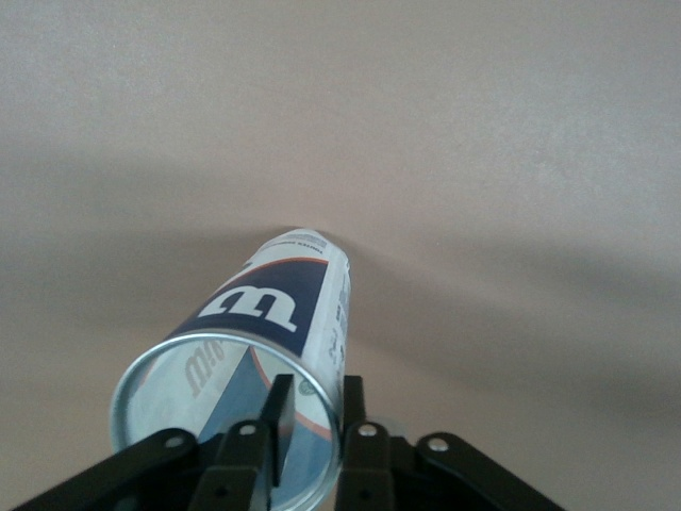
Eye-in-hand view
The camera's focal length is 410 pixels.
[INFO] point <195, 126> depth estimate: 30 cm.
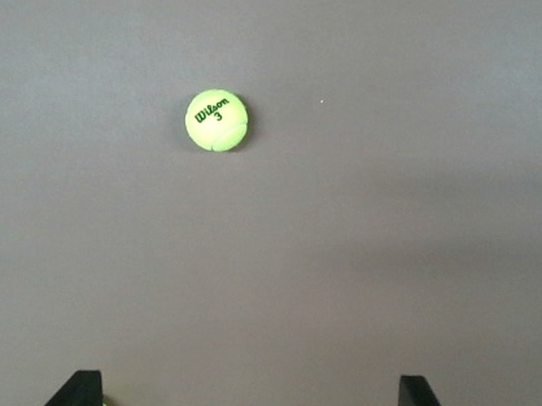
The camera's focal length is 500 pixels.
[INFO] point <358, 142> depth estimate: 60 cm.
